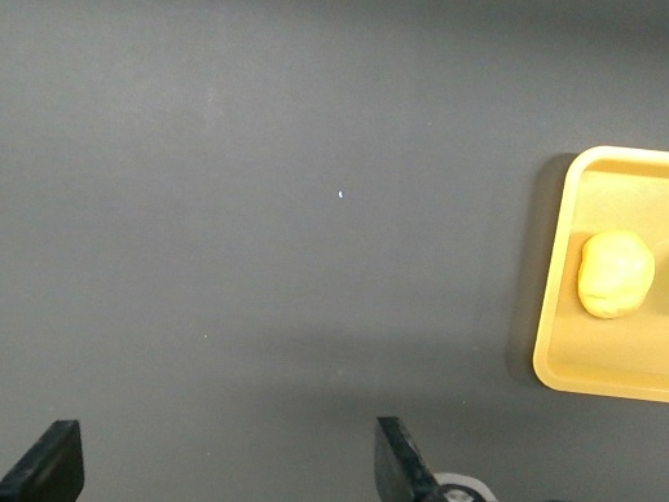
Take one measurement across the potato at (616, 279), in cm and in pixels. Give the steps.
Real size ~ 9.0 cm
Edge pixels: (616, 230), (616, 317)
Apparent size = 317 - 230 = 87 px
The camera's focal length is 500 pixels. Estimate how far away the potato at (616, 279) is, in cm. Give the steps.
Depth = focal length * real size / apparent size = 500 * 9.0 / 87 = 51.7 cm
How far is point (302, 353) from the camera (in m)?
0.576
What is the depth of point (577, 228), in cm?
54.5
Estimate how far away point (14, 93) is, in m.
0.549
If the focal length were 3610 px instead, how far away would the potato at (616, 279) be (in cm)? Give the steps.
Depth = focal length * real size / apparent size = 3610 * 9.0 / 87 = 373.4 cm
